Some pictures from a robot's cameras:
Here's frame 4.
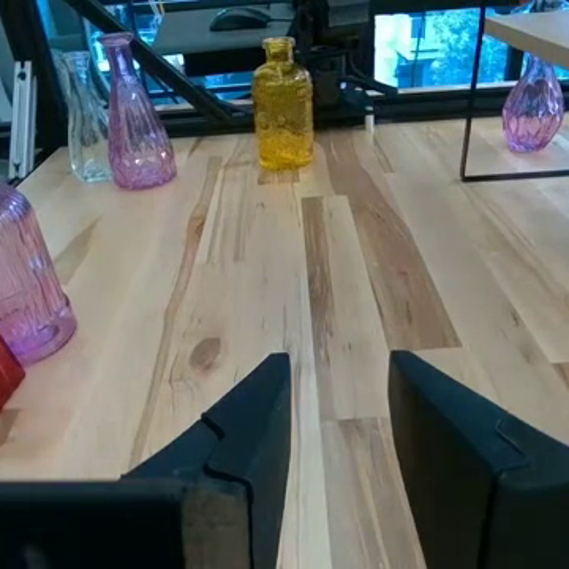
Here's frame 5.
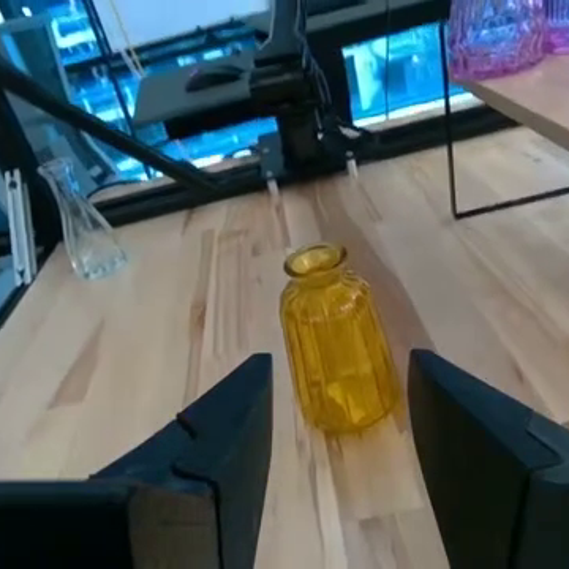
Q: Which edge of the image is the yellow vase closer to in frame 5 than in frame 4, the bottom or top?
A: bottom
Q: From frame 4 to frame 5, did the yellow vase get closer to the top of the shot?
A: no
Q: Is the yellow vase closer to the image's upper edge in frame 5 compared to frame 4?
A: no
